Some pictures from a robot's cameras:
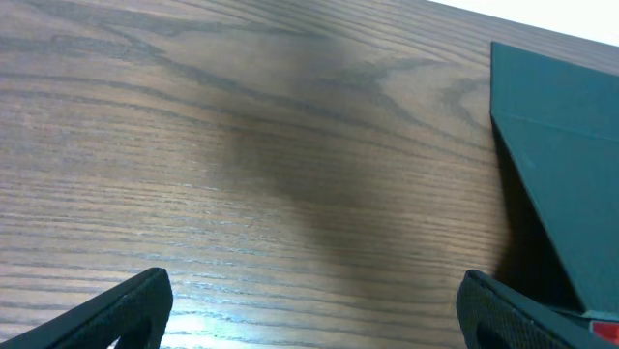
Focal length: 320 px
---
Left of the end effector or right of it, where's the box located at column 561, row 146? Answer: Right, that's it.
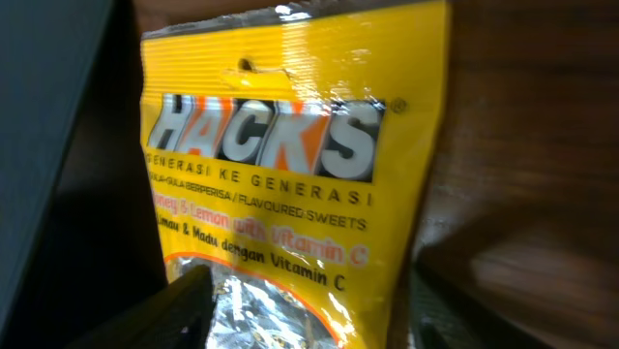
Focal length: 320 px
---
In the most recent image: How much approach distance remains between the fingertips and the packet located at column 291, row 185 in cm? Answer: About 0.9 centimeters.
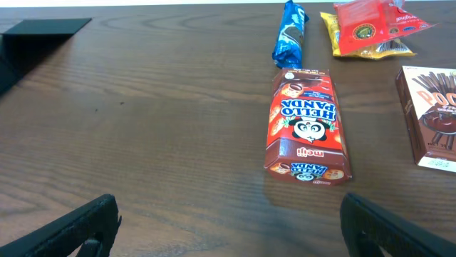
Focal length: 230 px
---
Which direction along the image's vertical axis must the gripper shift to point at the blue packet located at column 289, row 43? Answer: The answer is up.
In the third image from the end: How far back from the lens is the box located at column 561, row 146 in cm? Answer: About 30.5 centimeters from the camera.
